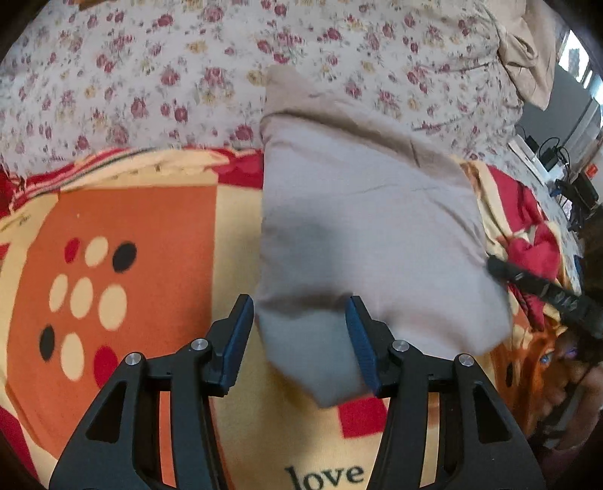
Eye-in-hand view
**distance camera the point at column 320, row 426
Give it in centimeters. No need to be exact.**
Roughly 12 cm from the viewpoint.

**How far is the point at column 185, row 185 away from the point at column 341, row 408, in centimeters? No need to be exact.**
~27 cm

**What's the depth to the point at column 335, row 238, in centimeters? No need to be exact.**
I'd estimate 14 cm.

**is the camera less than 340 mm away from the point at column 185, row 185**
Yes

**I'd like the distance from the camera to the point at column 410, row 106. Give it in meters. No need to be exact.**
0.31 m.

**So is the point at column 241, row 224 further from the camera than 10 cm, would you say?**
Yes

